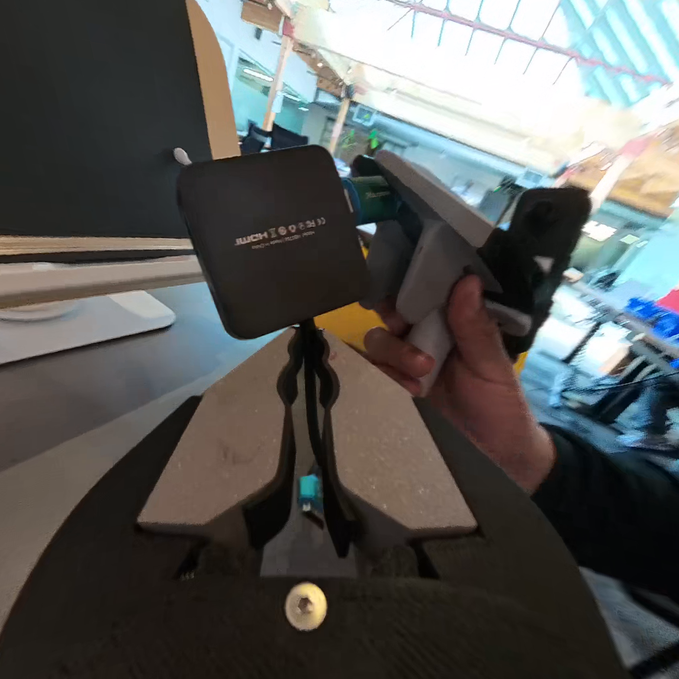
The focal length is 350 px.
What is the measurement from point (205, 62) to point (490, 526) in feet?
1.343

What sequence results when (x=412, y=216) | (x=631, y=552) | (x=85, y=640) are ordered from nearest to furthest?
(x=85, y=640), (x=412, y=216), (x=631, y=552)

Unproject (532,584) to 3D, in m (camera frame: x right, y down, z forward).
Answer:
(0.030, 0.040, 0.056)

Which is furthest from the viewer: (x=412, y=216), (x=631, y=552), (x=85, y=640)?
(x=631, y=552)

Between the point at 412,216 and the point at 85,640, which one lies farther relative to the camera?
the point at 412,216

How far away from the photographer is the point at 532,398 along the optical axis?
106.92 inches

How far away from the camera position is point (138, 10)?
26.1cm

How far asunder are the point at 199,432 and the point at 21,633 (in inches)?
1.70

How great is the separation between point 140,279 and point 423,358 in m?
0.193

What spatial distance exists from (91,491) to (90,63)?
0.287 metres

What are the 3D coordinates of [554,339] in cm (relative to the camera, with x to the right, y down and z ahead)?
(264.5, 4.0, 468.6)

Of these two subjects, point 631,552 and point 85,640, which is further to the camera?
point 631,552

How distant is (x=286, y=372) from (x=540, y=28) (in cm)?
654.9

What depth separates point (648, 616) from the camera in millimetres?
1273

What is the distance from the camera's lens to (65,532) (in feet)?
0.184

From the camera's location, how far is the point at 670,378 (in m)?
2.001

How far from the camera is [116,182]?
23.5 centimetres

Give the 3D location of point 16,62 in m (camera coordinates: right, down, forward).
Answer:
(-0.180, -0.151, 0.188)

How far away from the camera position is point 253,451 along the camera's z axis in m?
0.076

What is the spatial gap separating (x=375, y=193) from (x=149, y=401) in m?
0.217

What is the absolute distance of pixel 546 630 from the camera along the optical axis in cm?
5.1

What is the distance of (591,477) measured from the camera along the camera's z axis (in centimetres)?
26.7
